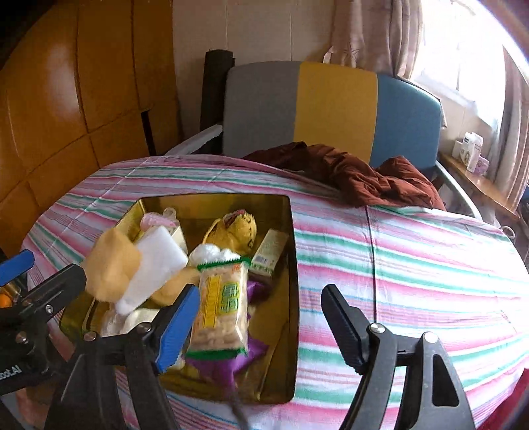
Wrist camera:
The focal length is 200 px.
Input: Does the purple wrapper miss out on being the less distant of it and the yellow plush toy from the lens?
1: yes
2: no
Output: 2: no
Input: In a depth visualization where nearer surfaces are drawn brighter, which would appear darker, the purple wrapper or the yellow plush toy?
1: the yellow plush toy
2: the purple wrapper
Output: 1: the yellow plush toy
